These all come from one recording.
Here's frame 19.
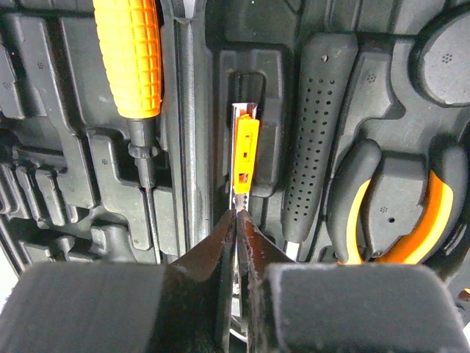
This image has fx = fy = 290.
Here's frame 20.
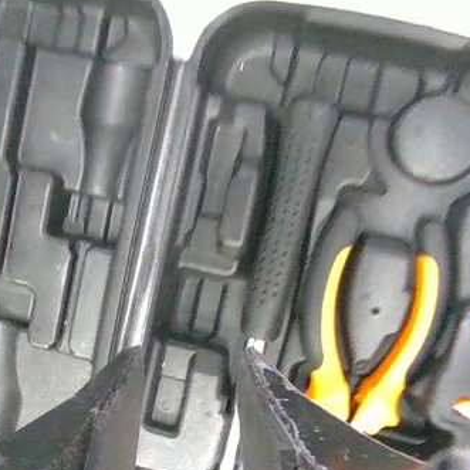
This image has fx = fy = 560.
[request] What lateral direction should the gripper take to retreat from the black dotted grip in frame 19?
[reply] left
